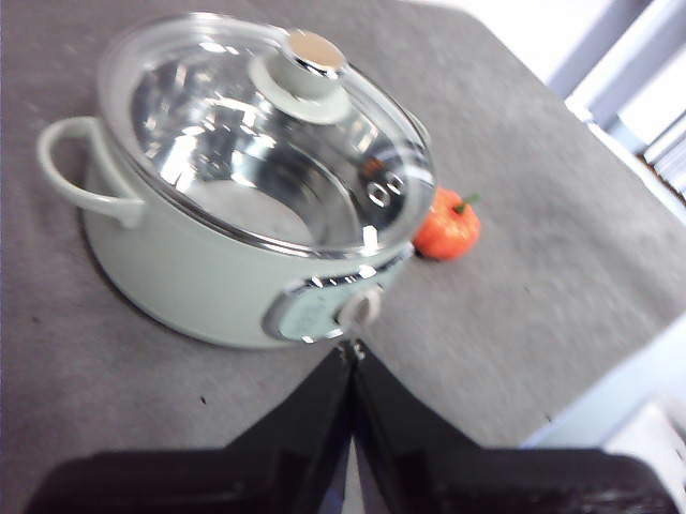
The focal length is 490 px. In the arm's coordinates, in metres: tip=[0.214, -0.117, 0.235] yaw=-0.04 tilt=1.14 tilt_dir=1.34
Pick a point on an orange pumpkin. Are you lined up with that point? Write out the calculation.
Orange pumpkin: pixel (448, 232)
Spot straight below the gripper: below the image
Offset right in the image ≈ 0.186 m
Offset up in the image ≈ 0.295 m
Image right, in the arm's axes = (cos(yaw), sin(yaw)) = (cos(-0.04), sin(-0.04)) = (0.999, -0.040)
Image up, in the arm's axes = (-sin(yaw), cos(yaw)) = (0.040, 0.999)
Move = offset right · image right + offset up · image up = 0.186 · (0.999, -0.040) + 0.295 · (0.040, 0.999) = (0.198, 0.287) m
Goal = tip + move = (0.214, -0.117) + (0.198, 0.287) = (0.412, 0.170) m
Length of the move = √(0.198² + 0.287²) = 0.349 m
Lined up (within 0.02 m)? 0.349 ≥ 0.02, so no
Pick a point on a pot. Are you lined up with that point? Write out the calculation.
Pot: pixel (255, 195)
Spot straight below the gripper: below the image
Offset right in the image ≈ -0.014 m
Offset up in the image ≈ 0.292 m
Image right, in the arm's axes = (cos(yaw), sin(yaw)) = (cos(-0.04), sin(-0.04)) = (0.999, -0.040)
Image up, in the arm's axes = (-sin(yaw), cos(yaw)) = (0.040, 0.999)
Move = offset right · image right + offset up · image up = -0.014 · (0.999, -0.040) + 0.292 · (0.040, 0.999) = (-0.002, 0.292) m
Goal = tip + move = (0.214, -0.117) + (-0.002, 0.292) = (0.212, 0.175) m
Length of the move = √((-0.002)² + 0.292²) = 0.292 m
Lined up (within 0.02 m)? 0.292 ≥ 0.02, so no
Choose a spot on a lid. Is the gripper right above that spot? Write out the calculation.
Lid: pixel (196, 134)
Spot straight below the gripper: below the image
Offset right in the image ≈ -0.075 m
Offset up in the image ≈ 0.277 m
Image right, in the arm's axes = (cos(yaw), sin(yaw)) = (cos(-0.04), sin(-0.04)) = (0.999, -0.040)
Image up, in the arm's axes = (-sin(yaw), cos(yaw)) = (0.040, 0.999)
Move = offset right · image right + offset up · image up = -0.075 · (0.999, -0.040) + 0.277 · (0.040, 0.999) = (-0.064, 0.280) m
Goal = tip + move = (0.214, -0.117) + (-0.064, 0.280) = (0.150, 0.163) m
Length of the move = √((-0.064)² + 0.280²) = 0.287 m
Lined up (within 0.02 m)? 0.287 ≥ 0.02, so no
